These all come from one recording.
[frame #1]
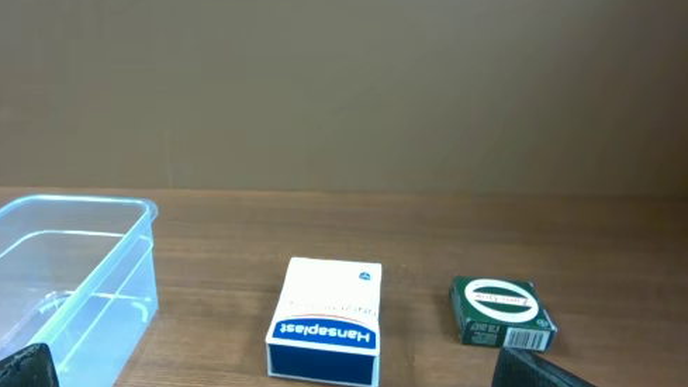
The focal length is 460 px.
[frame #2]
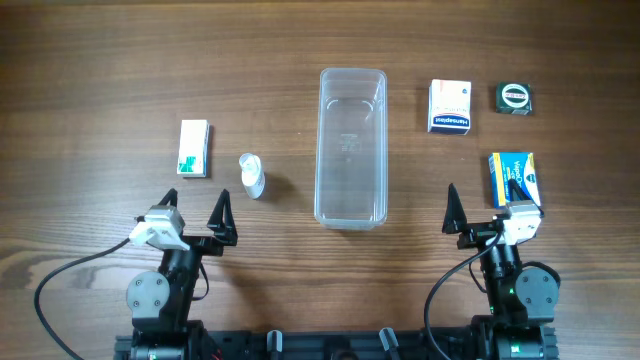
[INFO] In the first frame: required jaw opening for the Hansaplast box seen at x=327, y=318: 7.8 cm
